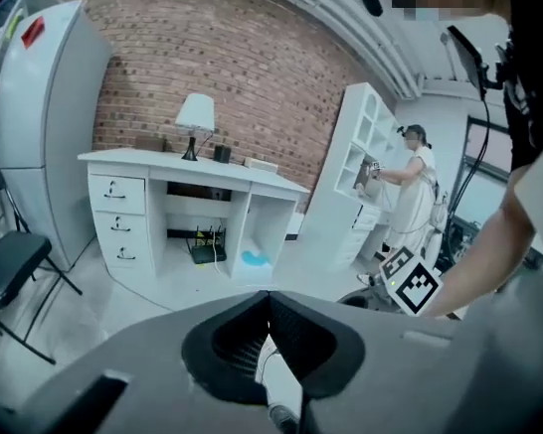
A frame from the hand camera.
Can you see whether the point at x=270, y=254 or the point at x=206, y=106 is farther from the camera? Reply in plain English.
It's the point at x=270, y=254.
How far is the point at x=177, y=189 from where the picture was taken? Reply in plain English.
43.9 in, roughly.
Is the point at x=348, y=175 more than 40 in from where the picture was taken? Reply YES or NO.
YES.
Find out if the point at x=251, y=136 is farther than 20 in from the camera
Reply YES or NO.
YES.
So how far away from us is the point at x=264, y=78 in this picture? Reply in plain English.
39.8 in.
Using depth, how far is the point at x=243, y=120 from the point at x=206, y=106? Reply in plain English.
I'd say 20.6 in.
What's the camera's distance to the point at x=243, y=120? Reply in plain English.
Estimated at 43.9 in.
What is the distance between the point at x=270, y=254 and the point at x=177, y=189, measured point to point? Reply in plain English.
Around 37.1 in.
